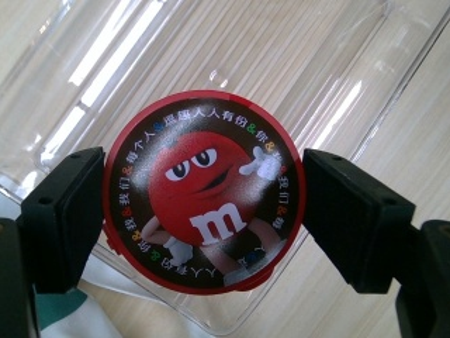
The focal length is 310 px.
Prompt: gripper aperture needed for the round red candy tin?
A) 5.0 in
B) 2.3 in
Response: B

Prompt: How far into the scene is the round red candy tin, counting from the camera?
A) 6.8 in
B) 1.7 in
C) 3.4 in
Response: C

